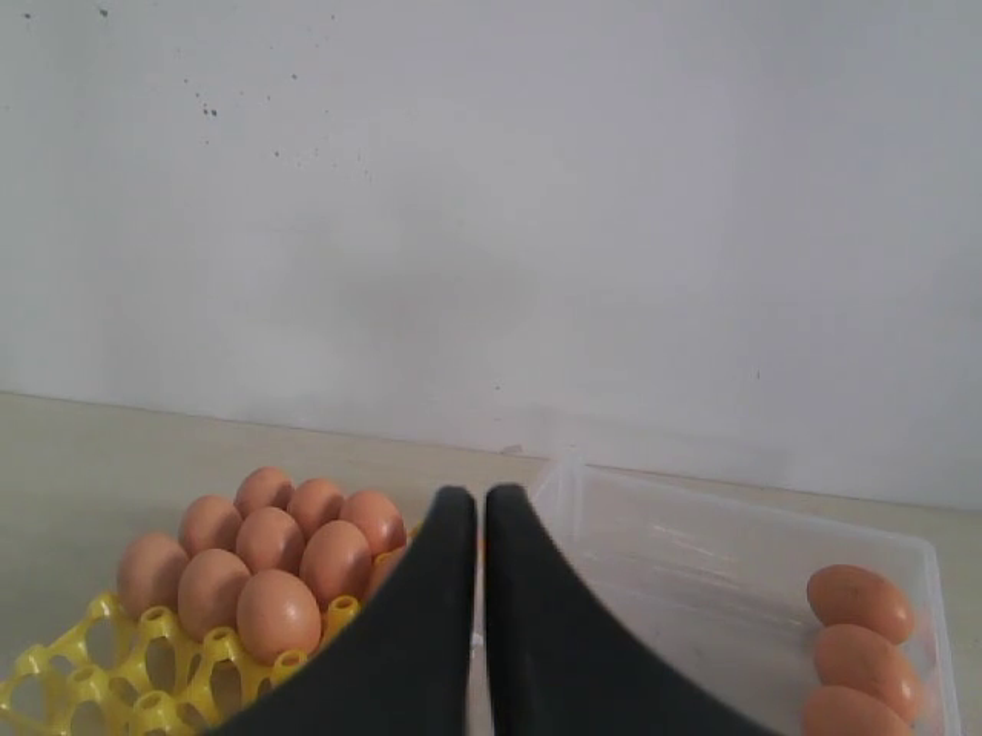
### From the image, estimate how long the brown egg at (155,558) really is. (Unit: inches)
2.0 inches

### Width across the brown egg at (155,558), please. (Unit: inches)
1.4 inches

